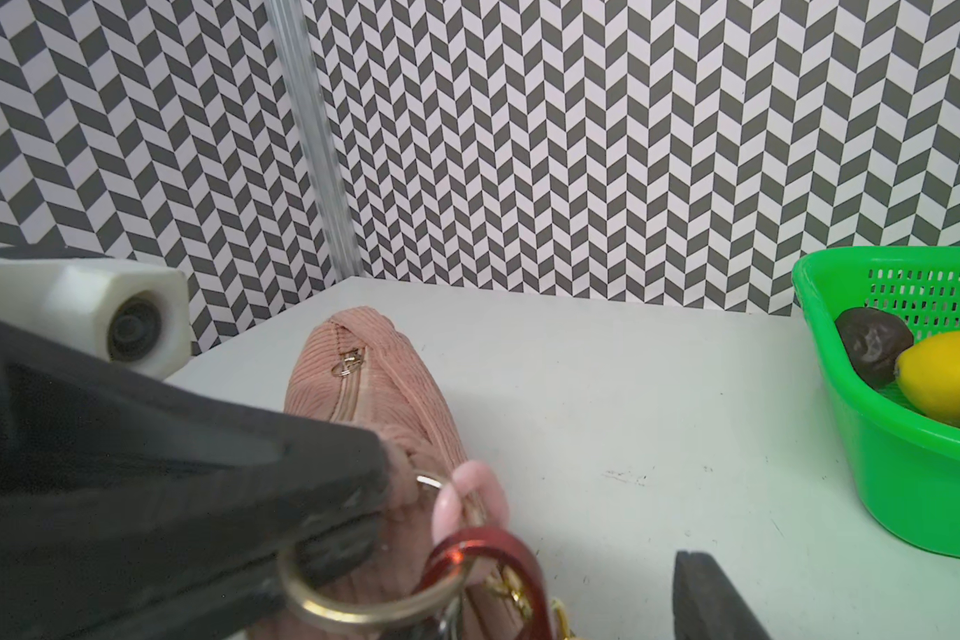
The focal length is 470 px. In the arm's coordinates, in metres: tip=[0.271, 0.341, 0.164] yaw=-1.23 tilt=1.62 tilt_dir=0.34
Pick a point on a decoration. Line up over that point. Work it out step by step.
Decoration: pixel (513, 567)
Going straight down, the gripper lands at: (533, 573)
Error right in the image ≈ -0.004 m
Error up in the image ≈ -0.003 m
Image right, in the arm's axes = (cos(yaw), sin(yaw)) = (cos(-1.23), sin(-1.23)) = (0.334, -0.942)
Image up, in the arm's axes = (-sin(yaw), cos(yaw)) = (0.942, 0.334)
Move = error right × image right + error up × image up = -0.004 × (0.334, -0.942) + (-0.003) × (0.942, 0.334) = (-0.004, 0.003) m
Goal = tip + move = (0.271, 0.341) + (-0.004, 0.003) = (0.267, 0.344) m
Length of the move = √((-0.004)² + 0.003²) = 0.005 m
Already lined up (within 0.02 m)? 0.005 < 0.02, so yes
